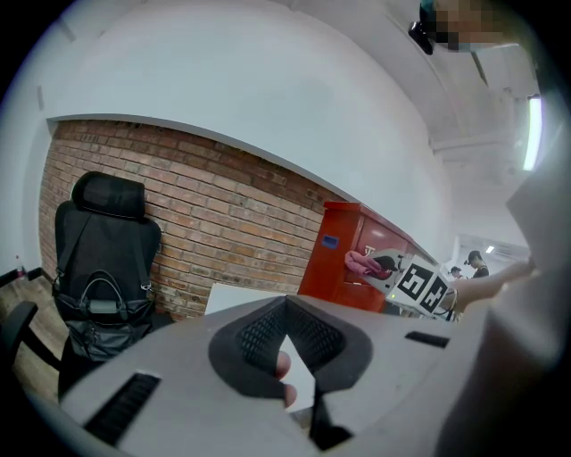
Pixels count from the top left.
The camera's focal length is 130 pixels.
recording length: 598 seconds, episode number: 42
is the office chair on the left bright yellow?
no, the chair is black.
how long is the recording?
the recording is 598 seconds long.
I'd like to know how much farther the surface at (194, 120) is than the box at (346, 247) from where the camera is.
0.056 metres farther.
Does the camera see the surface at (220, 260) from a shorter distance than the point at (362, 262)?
no
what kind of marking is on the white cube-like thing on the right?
it has a bold black and white square pattern, like a printed marker.
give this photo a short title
gripper view of an office space
